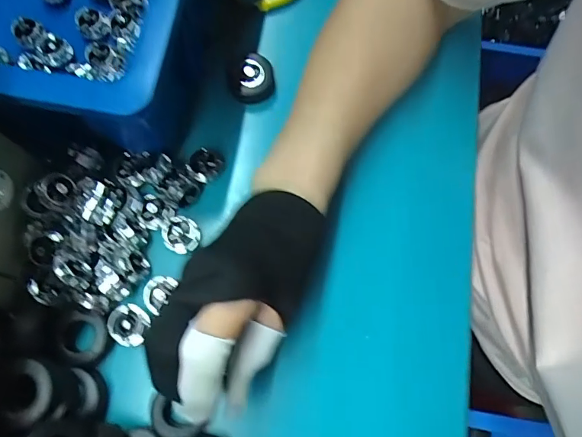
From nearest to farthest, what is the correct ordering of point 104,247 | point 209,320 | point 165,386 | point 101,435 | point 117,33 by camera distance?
1. point 209,320
2. point 165,386
3. point 101,435
4. point 104,247
5. point 117,33

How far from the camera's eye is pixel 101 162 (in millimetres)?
318

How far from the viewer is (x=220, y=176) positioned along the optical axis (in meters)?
0.329

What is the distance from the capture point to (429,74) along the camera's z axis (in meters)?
0.333

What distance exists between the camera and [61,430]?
0.250 metres

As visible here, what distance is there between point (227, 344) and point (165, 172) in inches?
5.82

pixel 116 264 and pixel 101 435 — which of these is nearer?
pixel 101 435

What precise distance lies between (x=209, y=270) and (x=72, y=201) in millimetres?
135

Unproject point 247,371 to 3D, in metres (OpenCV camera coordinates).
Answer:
(-0.025, 0.087, 0.248)

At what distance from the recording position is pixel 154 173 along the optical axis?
0.311m

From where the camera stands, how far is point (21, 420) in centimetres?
24.8

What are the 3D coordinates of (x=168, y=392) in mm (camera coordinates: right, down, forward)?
(-67, 95, 239)

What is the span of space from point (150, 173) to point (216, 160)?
0.048m

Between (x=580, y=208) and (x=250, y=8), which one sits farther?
(x=250, y=8)

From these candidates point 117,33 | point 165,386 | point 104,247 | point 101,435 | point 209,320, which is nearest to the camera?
point 209,320

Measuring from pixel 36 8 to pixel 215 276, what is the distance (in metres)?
0.298

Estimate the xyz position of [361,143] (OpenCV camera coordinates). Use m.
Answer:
(0.051, -0.054, 0.314)

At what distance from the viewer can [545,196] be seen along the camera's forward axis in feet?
1.008

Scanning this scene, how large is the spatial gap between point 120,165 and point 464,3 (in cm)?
26.5

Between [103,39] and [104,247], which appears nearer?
[104,247]

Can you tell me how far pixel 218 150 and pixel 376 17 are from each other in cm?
15.2

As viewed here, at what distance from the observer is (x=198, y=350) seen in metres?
0.210

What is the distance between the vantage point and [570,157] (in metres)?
0.289
